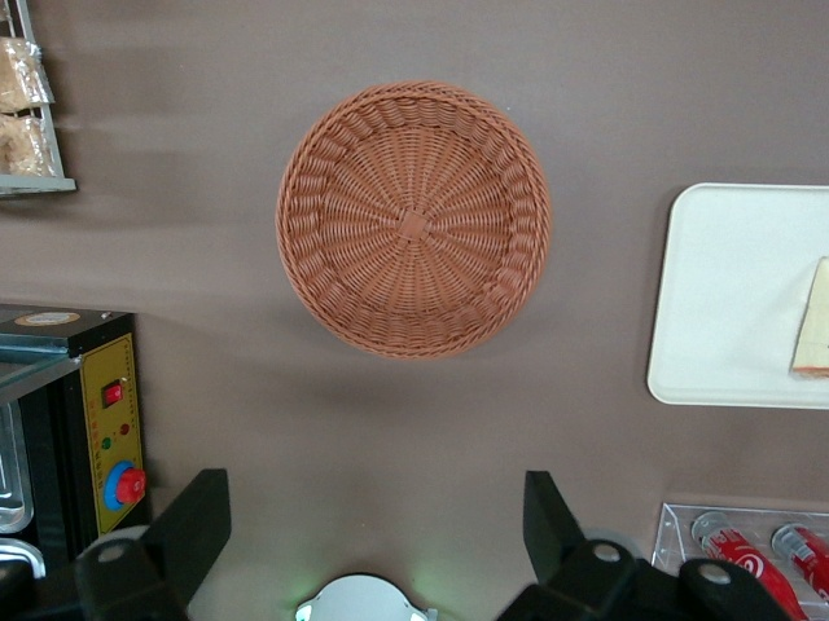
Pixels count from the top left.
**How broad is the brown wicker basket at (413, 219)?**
28.9 centimetres.

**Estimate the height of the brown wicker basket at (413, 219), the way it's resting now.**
6.0 centimetres.

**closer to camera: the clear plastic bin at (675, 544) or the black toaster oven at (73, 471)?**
The black toaster oven.

